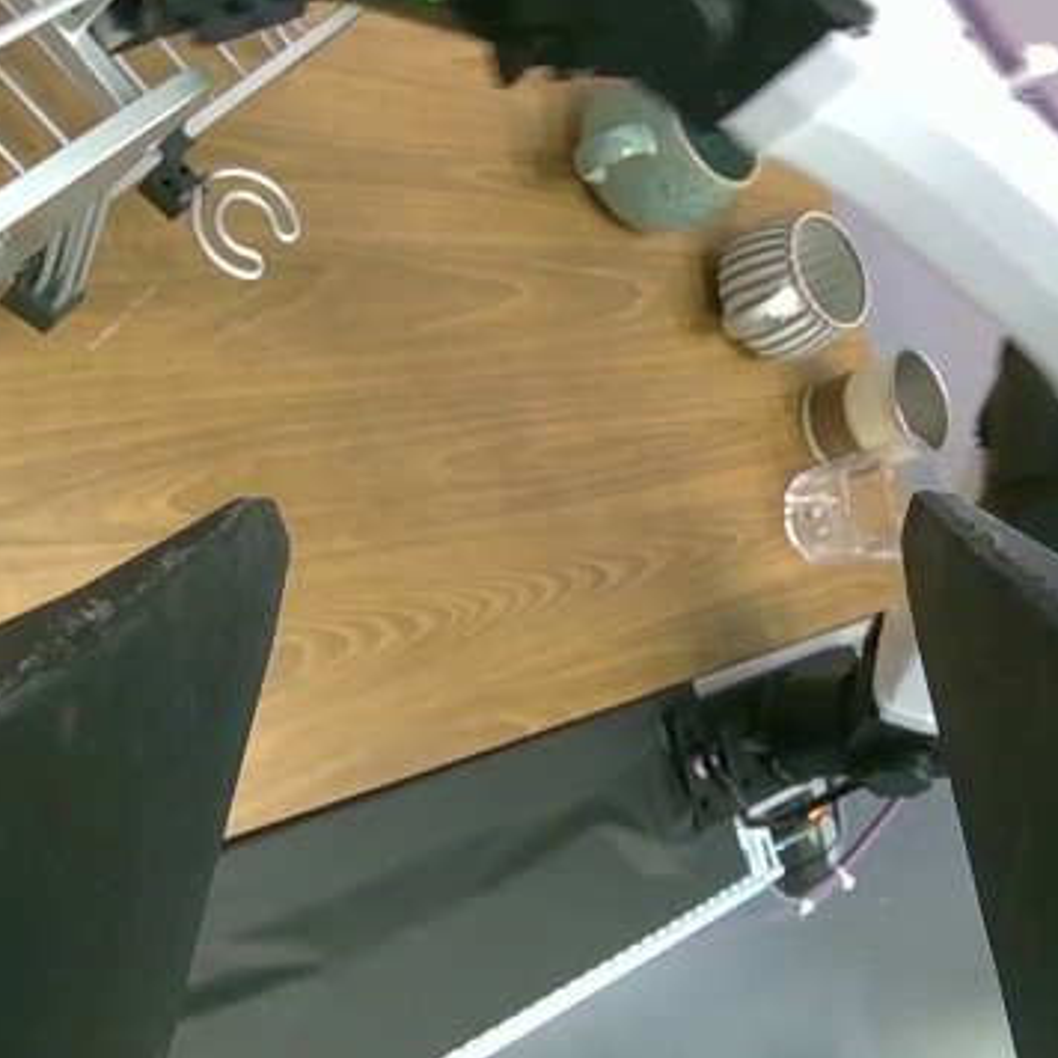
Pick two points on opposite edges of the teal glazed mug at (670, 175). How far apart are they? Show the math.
Physical size ≈ 10.6 cm
Opposite edges: (580, 125), (727, 208)
Size in pixels = √((727 − 580)² + (208 − 125)²) = 169 px
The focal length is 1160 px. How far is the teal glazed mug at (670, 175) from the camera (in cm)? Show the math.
Depth = focal length × physical size / size in pixels = 1160 × 10.6 / 169 = 72.8 cm
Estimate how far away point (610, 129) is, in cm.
70.7
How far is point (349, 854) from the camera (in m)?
0.514
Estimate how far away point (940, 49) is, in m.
0.308
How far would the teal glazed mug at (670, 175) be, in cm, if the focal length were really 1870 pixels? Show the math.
Depth = focal length × physical size / size in pixels = 1870 × 10.6 / 169 = 117.3 cm
